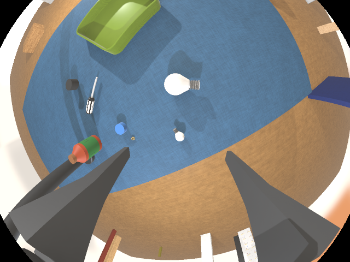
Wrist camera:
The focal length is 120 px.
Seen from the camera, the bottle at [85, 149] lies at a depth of 30.1 cm.
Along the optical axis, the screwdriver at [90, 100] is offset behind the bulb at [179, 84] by 5.9 cm.
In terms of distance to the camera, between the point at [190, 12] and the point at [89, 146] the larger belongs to the point at [89, 146].
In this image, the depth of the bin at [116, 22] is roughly 24.7 cm.
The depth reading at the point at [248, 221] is 141.5 cm.
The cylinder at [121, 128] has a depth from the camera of 33.8 cm.
